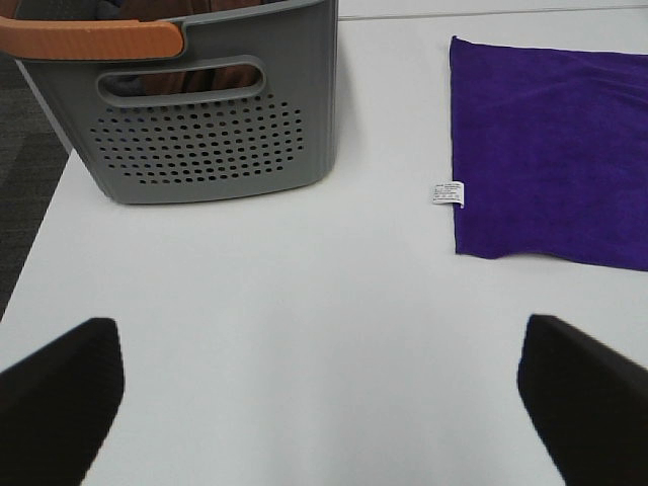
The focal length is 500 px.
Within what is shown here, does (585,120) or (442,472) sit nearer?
(442,472)

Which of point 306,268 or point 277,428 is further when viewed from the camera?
point 306,268

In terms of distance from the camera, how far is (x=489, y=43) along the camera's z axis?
25.54 inches

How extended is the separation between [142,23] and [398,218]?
0.874 feet

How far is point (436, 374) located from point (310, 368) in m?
0.09

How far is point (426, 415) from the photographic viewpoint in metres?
0.35

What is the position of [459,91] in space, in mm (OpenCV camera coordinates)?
(159, -150, 583)

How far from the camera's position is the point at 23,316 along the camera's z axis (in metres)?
0.41

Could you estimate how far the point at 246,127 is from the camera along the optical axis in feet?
1.37

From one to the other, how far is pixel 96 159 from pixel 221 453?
0.26 metres

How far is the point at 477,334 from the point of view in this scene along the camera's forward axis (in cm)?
39.1

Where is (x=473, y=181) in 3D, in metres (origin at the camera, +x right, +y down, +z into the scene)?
(0.148, -0.038, 0.492)

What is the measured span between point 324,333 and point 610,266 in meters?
0.25

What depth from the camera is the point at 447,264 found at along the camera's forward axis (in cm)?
43.3

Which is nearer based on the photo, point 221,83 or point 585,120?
point 221,83

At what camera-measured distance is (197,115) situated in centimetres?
40.1

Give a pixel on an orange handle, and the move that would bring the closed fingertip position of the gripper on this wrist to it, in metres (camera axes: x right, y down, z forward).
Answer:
(91,38), offset (-0.152, -0.152, 0.212)

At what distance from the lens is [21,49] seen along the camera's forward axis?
0.34 metres
